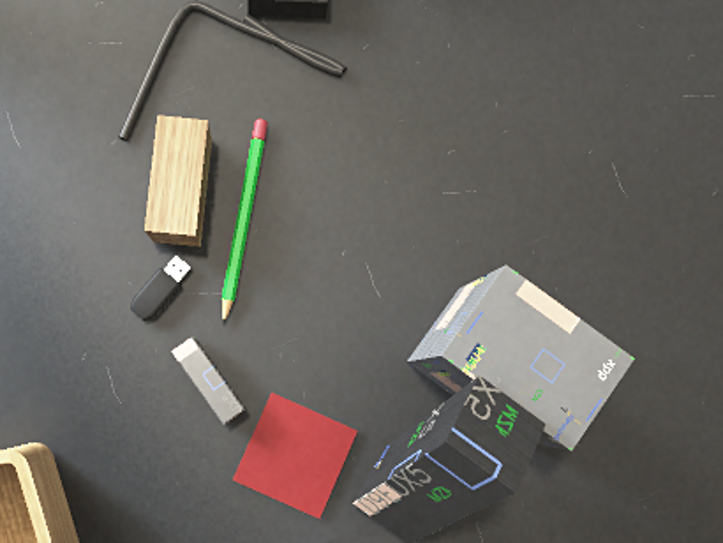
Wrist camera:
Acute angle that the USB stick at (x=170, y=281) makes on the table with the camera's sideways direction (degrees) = 51
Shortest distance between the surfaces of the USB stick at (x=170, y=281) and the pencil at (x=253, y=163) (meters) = 0.02
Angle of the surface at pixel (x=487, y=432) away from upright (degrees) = 61
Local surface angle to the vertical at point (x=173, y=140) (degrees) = 90
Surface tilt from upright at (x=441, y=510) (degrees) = 29
